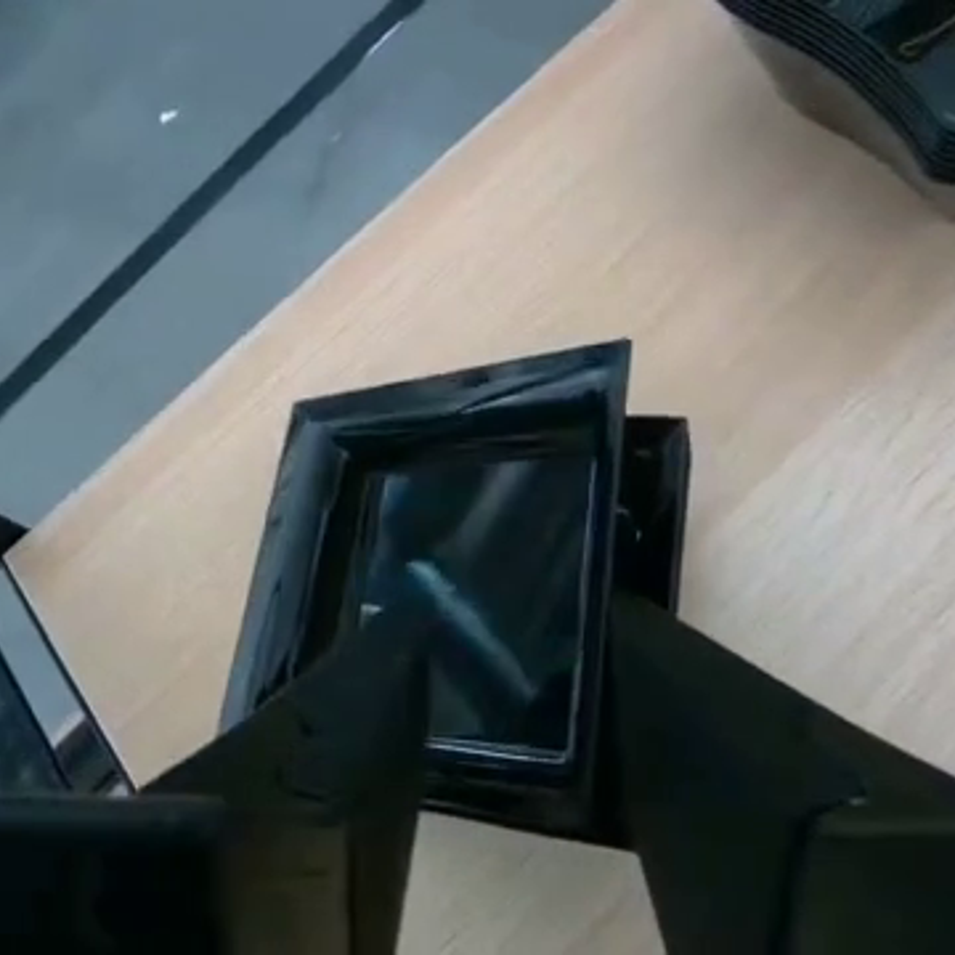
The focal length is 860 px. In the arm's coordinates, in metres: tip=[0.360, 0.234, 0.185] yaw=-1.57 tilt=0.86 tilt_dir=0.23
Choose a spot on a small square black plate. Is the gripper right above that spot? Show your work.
Small square black plate: pixel (468, 574)
Going straight down, the gripper lands at: (501, 635)
Error right in the picture ≈ -0.004 m
Error up in the picture ≈ 0.009 m
Picture right, in the arm's axes = (cos(yaw), sin(yaw)) = (cos(-1.57), sin(-1.57)) = (0.001, -1.000)
Picture up, in the arm's axes = (-sin(yaw), cos(yaw)) = (1.000, 0.001)
Move = error right · picture right + error up · picture up = -0.004 · (0.001, -1.000) + 0.009 · (1.000, 0.001) = (0.009, 0.004) m
Target = tip + move = (0.360, 0.234) + (0.009, 0.004) = (0.369, 0.238) m
Length of the move = √(0.009² + 0.004²) = 0.010 m
Lined up (within 0.02 m)? 0.010 < 0.02, so yes
